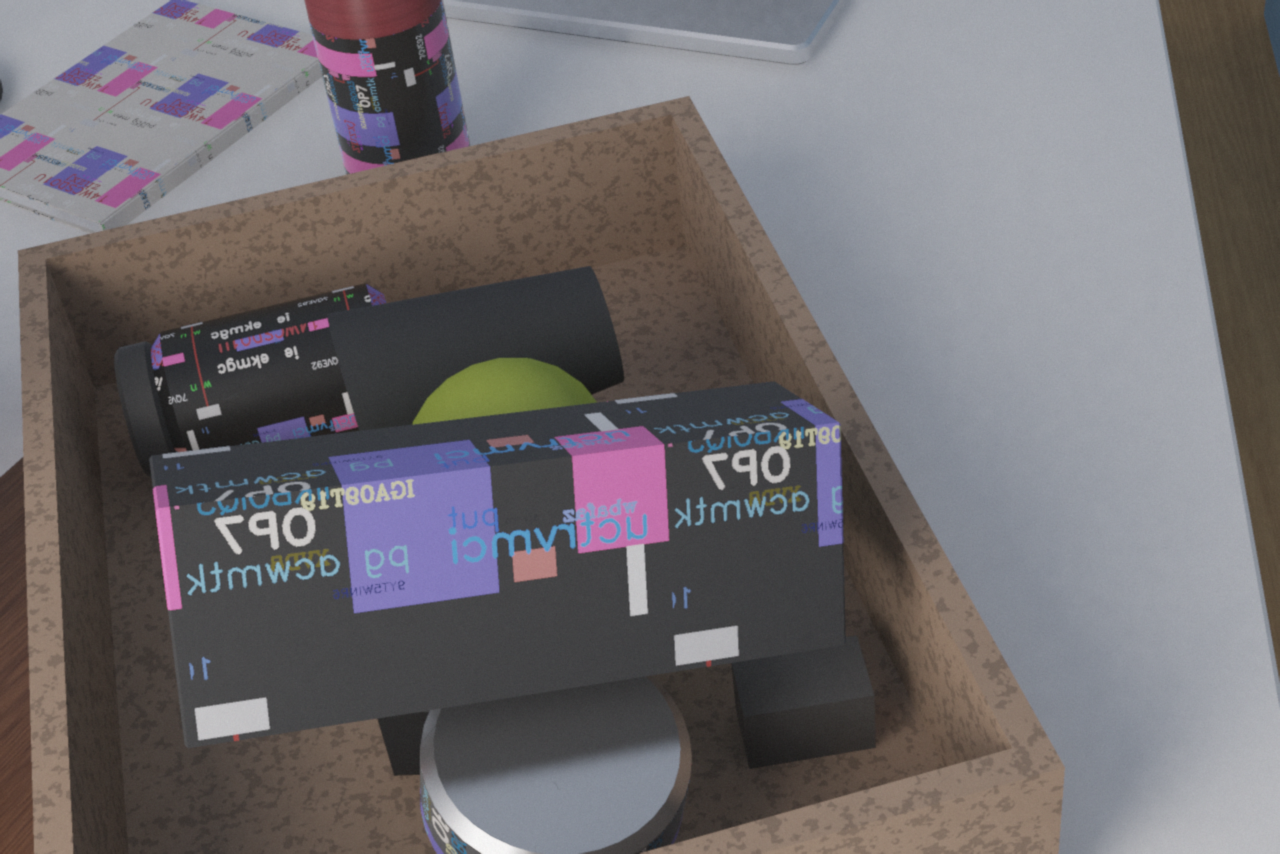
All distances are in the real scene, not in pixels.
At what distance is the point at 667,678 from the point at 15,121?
0.54m

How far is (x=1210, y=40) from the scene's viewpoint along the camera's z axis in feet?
6.94

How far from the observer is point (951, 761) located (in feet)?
2.11

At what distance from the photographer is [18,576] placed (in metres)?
0.78

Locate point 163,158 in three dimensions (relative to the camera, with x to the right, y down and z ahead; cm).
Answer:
(-24.5, -13.8, 98.4)

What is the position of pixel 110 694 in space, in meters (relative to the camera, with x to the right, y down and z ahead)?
(-0.195, 0.098, 0.704)

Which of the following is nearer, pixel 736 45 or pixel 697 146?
pixel 697 146

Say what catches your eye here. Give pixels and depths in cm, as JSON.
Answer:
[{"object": "block", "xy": [804, 705], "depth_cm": 64.5}, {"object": "cup", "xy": [468, 332], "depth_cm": 70.8}]

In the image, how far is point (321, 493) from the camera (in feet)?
1.79

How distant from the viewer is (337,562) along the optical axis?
1.813 ft

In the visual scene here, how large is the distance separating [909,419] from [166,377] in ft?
0.99

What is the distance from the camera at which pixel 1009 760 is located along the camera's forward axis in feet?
1.85

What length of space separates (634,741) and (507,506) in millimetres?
91

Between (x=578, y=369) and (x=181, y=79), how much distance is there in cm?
43.0

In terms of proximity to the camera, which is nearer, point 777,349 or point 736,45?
point 777,349

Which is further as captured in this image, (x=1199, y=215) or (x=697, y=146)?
(x=1199, y=215)

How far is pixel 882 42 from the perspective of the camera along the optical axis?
101.9 cm

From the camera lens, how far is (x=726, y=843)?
0.55 m
